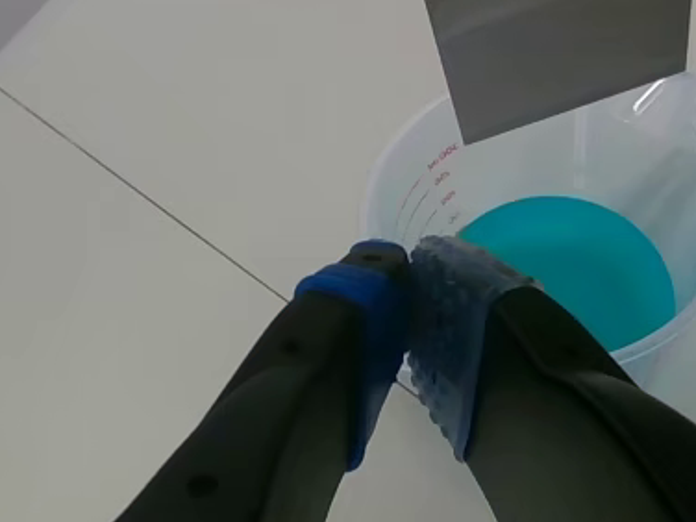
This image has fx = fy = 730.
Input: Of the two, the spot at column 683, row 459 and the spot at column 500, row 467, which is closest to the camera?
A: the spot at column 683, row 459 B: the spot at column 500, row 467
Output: A
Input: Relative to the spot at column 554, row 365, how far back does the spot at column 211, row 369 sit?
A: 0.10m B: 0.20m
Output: B
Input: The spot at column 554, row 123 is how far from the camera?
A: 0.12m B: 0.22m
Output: B
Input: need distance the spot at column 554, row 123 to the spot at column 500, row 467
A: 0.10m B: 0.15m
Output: B
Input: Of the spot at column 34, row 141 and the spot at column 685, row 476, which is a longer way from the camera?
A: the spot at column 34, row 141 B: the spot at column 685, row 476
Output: A
